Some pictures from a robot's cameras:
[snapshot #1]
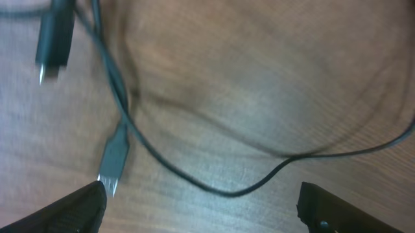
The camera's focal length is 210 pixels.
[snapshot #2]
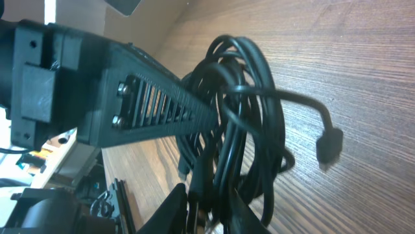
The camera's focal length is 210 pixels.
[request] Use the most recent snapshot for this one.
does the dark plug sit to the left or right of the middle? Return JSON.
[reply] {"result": "right"}
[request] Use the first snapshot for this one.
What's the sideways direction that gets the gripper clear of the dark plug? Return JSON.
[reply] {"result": "right"}
